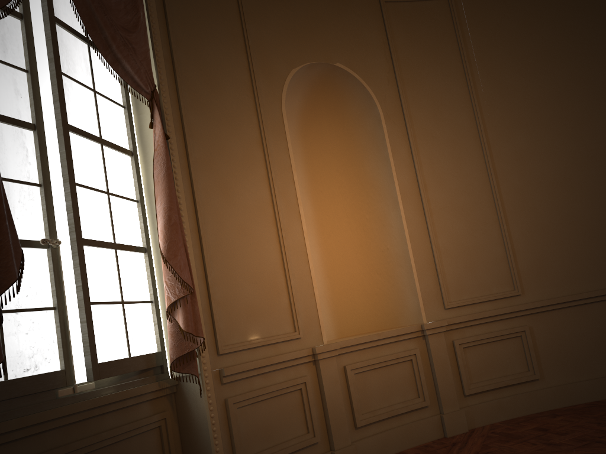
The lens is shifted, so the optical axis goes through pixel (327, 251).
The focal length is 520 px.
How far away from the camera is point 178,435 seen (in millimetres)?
3142

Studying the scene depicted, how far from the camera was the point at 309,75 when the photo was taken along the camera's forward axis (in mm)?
4444

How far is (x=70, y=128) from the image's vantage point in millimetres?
2774

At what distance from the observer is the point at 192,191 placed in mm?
3305

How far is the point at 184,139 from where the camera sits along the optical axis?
3.35 metres

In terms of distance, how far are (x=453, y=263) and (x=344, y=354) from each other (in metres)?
1.27

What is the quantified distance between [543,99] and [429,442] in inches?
123

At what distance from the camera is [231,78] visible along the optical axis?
3.78m

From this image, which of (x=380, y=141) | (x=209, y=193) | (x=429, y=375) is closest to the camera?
(x=209, y=193)

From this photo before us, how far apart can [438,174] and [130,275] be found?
2701mm

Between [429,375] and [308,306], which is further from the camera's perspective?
[429,375]

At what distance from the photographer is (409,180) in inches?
175

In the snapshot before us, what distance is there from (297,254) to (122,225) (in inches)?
49.3

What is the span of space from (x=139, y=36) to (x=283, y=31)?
4.33 ft

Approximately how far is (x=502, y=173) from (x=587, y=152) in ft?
2.50

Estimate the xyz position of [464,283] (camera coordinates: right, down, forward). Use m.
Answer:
(1.16, 0.27, 4.42)

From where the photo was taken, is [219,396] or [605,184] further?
[605,184]

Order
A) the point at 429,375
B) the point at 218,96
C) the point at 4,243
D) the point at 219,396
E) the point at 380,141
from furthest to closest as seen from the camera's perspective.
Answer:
the point at 380,141
the point at 429,375
the point at 218,96
the point at 219,396
the point at 4,243

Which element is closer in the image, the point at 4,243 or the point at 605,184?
the point at 4,243

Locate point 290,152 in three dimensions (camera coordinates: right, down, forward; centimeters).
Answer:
(-28, -75, 398)

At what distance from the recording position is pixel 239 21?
3.95m

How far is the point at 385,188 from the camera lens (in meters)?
4.50

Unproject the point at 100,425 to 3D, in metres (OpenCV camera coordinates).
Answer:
(-1.15, 0.89, 2.67)
